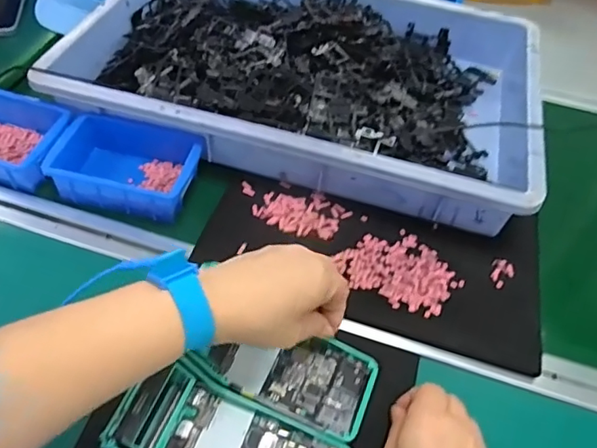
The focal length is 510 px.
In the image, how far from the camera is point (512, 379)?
1.570 ft

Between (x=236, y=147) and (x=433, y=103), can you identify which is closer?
(x=236, y=147)

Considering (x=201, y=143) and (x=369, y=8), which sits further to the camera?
(x=369, y=8)

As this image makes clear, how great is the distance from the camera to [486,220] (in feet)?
1.753

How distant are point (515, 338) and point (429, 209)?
0.484 feet

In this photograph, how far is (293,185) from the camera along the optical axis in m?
0.580

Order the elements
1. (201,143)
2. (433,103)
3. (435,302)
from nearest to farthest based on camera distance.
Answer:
(435,302) < (201,143) < (433,103)

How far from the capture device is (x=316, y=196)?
569mm

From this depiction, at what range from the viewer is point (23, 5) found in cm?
71.0

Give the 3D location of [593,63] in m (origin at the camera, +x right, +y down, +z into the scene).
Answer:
(1.267, -0.693, 2.217)

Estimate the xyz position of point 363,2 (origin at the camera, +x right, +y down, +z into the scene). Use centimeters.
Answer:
(9.2, -31.2, 71.2)

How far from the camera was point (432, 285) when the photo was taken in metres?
0.511

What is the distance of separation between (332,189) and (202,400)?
0.855 ft

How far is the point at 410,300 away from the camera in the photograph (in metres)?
0.498

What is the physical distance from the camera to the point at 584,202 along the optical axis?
86.3 cm

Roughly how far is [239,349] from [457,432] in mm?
182

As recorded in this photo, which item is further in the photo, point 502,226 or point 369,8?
point 369,8

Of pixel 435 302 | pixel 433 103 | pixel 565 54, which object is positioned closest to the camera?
pixel 435 302

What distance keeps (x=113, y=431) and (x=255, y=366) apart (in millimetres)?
127

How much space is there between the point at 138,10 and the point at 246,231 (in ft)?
1.177

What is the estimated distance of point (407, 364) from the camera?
0.461 meters

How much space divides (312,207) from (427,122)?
19.0cm

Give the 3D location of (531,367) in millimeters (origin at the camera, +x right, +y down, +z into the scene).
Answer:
(209, 128, 473)
